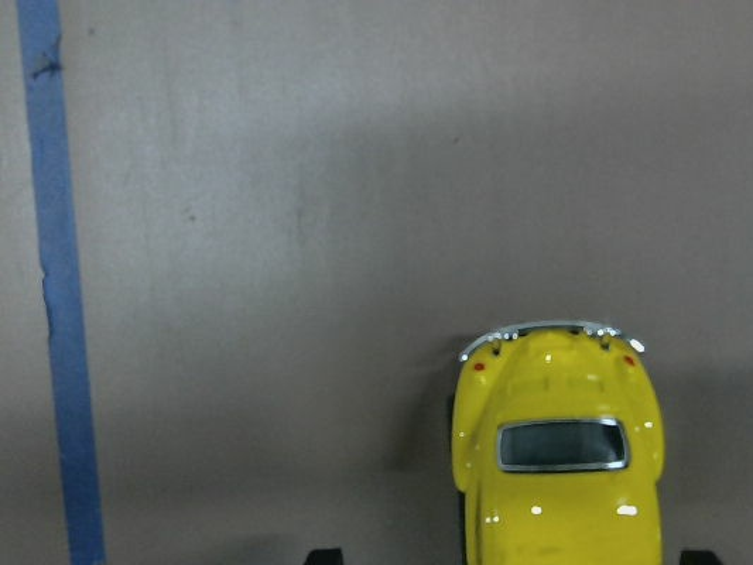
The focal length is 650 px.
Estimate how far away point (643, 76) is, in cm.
15.7
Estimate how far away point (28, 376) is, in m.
0.173
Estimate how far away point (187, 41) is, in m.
0.162
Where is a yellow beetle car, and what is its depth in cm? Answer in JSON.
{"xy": [557, 420], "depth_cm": 13.4}
